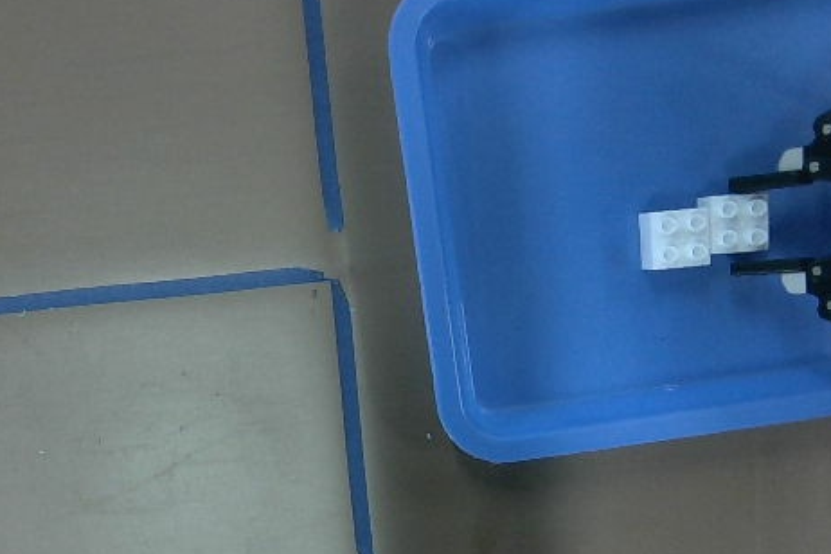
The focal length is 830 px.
Vertical direction in the photo, the tray at (587, 90) to the white block at (675, 234): down.
For horizontal centring in the image, the white block at (675, 234) has to move to the left.
